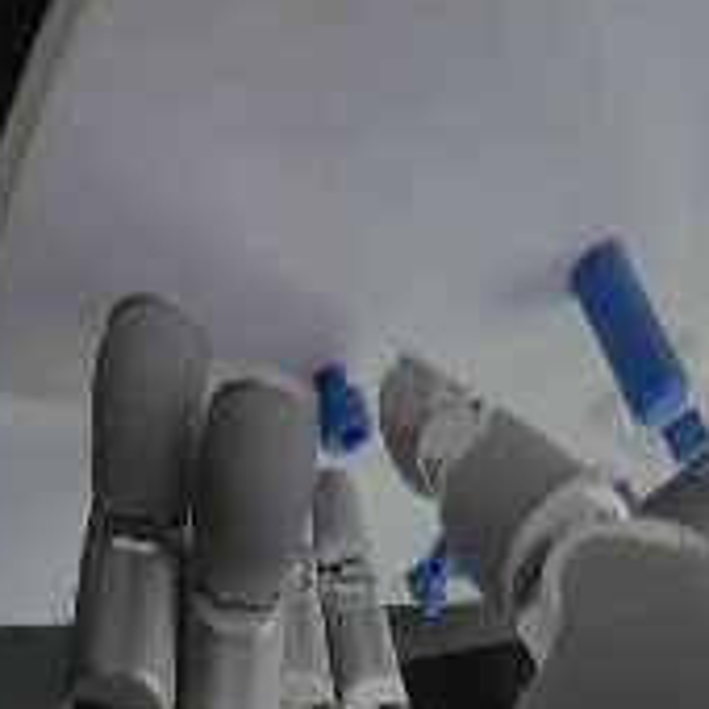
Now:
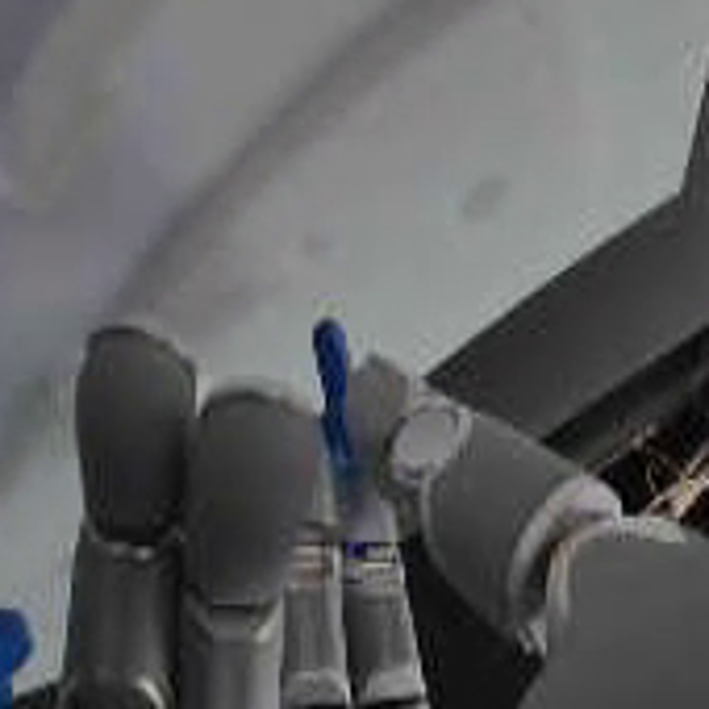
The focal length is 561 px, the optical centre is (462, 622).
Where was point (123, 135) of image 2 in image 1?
out of view
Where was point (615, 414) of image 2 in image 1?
out of view
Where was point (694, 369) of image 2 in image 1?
out of view
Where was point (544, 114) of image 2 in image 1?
out of view
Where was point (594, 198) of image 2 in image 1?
out of view
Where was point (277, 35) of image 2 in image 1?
out of view
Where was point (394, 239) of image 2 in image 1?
out of view
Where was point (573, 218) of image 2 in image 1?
out of view
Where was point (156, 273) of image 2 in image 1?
out of view
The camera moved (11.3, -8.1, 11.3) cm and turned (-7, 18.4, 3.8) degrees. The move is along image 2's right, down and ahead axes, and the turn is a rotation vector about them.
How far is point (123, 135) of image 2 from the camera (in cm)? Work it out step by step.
In image 1: out of view, so can't triangulate
Depth ≈ 6.6 cm
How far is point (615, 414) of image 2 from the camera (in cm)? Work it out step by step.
In image 1: out of view, so can't triangulate
Depth ≈ 128.5 cm
